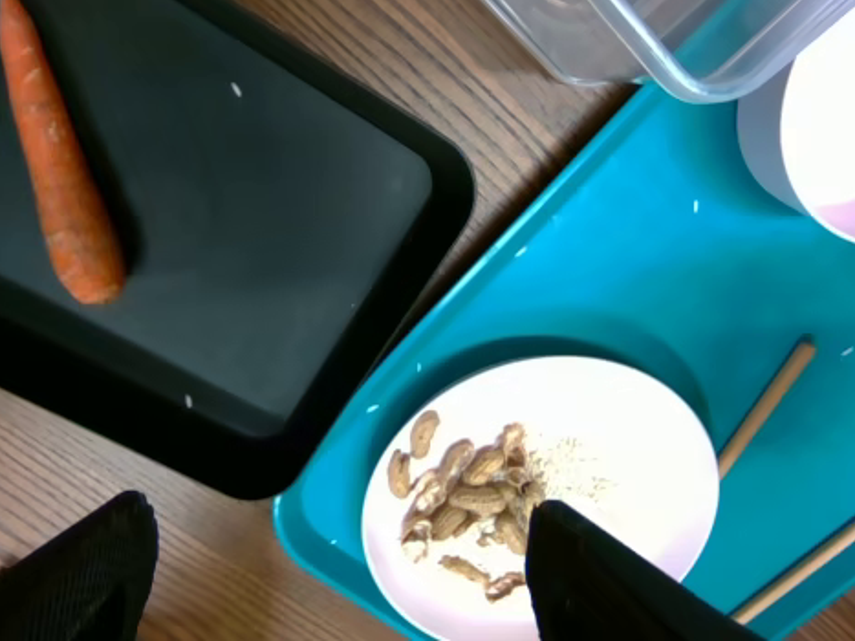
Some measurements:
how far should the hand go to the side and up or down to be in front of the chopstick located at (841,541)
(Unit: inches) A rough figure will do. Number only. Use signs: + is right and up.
11, -8
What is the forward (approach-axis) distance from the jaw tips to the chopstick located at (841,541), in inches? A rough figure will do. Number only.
7
